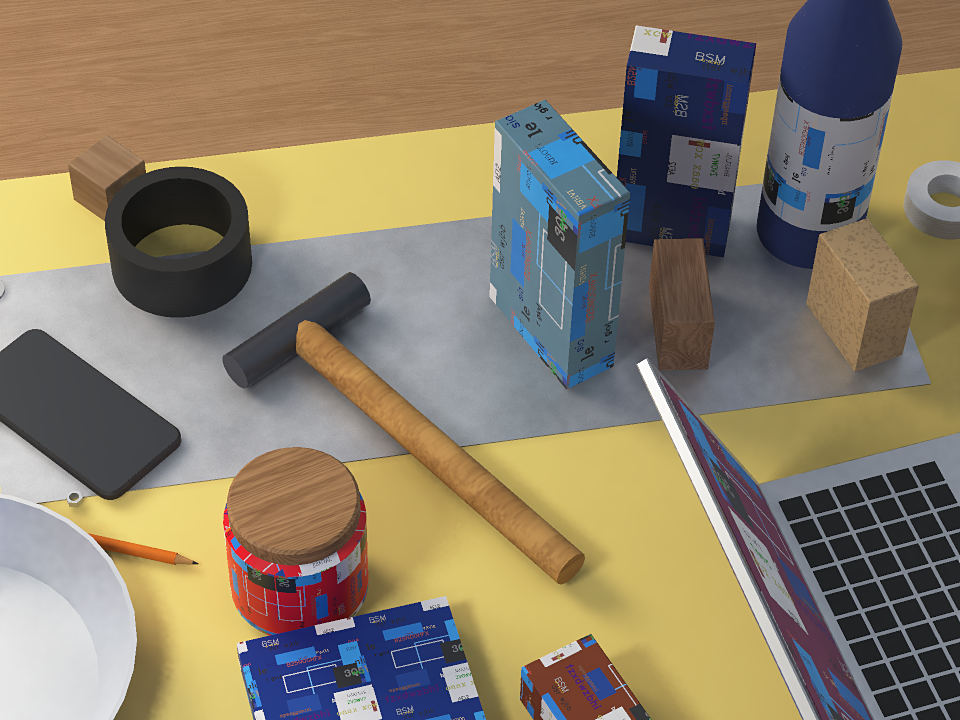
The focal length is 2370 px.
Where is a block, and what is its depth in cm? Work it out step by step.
Position in the image: (681, 304)
Opposite edges: (674, 239), (689, 369)
Size in pixels = √((689 − 674)² + (369 − 239)²) = 131 px
Actual size ≈ 9.0 cm
Distance = focal length × actual size / size in pixels = 2370 × 9.0 / 131 = 162.8 cm
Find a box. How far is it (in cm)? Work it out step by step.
Position in the image: (861, 294)
Opposite edges: (819, 234), (902, 350)
Size in pixels = √((902 − 819)² + (350 − 234)²) = 143 px
Actual size ≈ 10.1 cm
Distance = focal length × actual size / size in pixels = 2370 × 10.1 / 143 = 167.4 cm
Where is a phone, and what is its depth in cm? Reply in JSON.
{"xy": [80, 416], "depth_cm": 157.8}
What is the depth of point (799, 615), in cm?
139.0
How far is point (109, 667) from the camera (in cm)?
144.6
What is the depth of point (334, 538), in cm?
141.4
